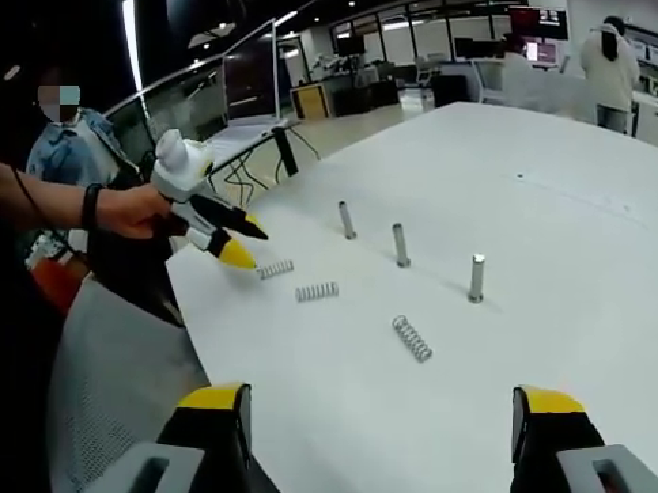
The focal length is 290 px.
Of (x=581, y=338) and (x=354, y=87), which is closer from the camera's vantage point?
(x=581, y=338)

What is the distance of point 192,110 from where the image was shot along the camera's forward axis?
206.10 inches

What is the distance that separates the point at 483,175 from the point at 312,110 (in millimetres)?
5223

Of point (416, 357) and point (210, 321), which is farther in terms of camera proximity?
point (210, 321)

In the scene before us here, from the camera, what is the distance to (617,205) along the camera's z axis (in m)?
0.295

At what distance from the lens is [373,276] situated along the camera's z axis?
34.6 cm

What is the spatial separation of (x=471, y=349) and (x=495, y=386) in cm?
4.4

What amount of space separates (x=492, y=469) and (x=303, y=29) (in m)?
6.953

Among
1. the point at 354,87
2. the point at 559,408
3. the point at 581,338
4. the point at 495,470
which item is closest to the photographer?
the point at 559,408

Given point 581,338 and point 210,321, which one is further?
point 210,321

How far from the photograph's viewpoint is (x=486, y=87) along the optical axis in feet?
6.474

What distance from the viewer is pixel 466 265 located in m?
0.312

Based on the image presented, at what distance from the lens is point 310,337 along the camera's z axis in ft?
0.982

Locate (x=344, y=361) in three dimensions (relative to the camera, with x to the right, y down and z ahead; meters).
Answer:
(0.013, 0.111, 0.263)

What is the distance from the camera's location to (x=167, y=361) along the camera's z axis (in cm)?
30.7

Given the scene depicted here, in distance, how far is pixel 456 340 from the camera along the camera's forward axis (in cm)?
24.1

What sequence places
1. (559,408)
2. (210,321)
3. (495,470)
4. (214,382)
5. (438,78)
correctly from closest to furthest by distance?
(559,408) → (495,470) → (214,382) → (210,321) → (438,78)

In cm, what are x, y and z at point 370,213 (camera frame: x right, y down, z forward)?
(6.6, -5.3, 46.2)

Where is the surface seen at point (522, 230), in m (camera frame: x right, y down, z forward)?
(0.259, -0.026, 0.326)

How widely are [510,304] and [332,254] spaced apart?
9.53 inches

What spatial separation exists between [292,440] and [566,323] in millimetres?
284

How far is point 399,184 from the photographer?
0.521m

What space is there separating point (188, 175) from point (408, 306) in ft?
0.962
